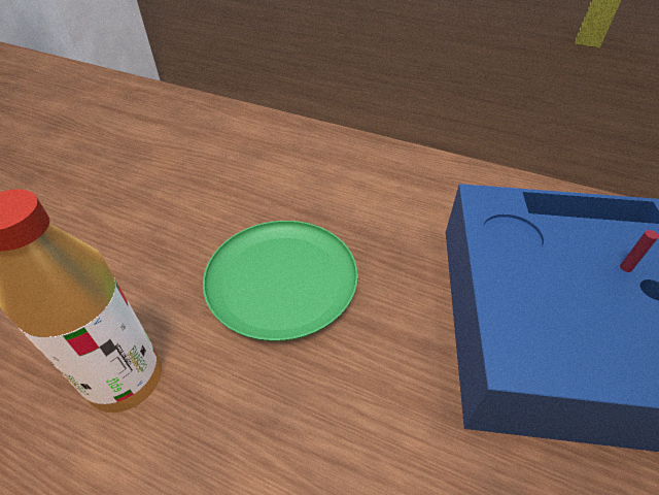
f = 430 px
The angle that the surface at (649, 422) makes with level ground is 90 degrees.
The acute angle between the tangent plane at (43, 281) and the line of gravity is 23 degrees.
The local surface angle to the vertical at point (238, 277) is 90 degrees.
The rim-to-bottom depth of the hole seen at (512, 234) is 0.3 cm.
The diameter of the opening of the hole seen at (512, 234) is 4.7 cm.
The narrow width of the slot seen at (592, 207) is 2.9 cm.
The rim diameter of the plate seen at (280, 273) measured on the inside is 13.3 cm.
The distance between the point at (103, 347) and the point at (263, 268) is 16.3 cm.
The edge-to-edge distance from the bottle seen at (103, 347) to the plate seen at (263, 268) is 5.0 cm.
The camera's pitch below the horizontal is 47 degrees.
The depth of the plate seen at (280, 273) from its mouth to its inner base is 1.0 cm.
